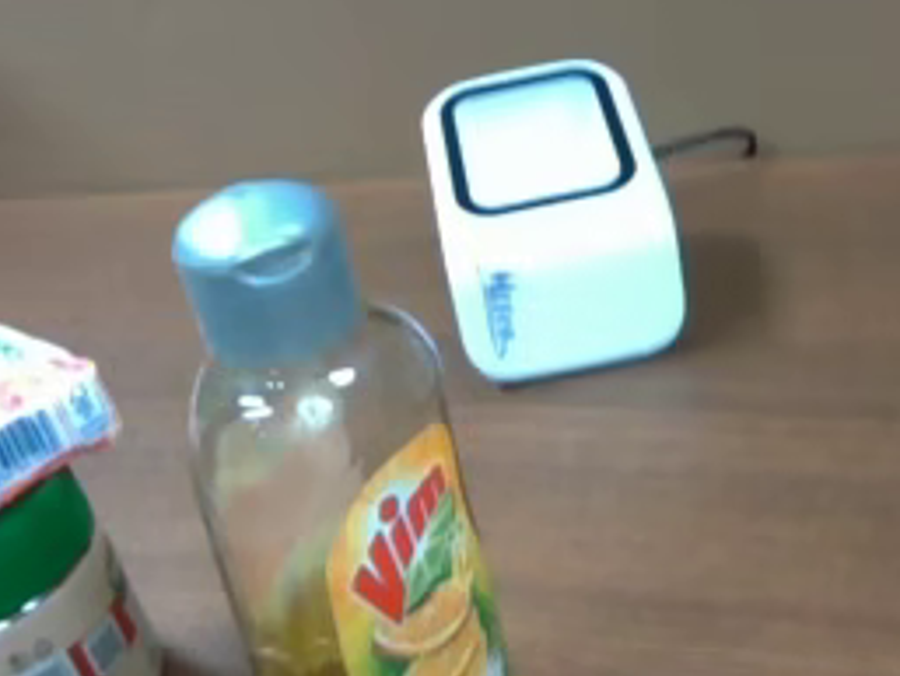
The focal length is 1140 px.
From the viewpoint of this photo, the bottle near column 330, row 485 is 218 millimeters away.
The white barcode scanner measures 87 millimeters across.
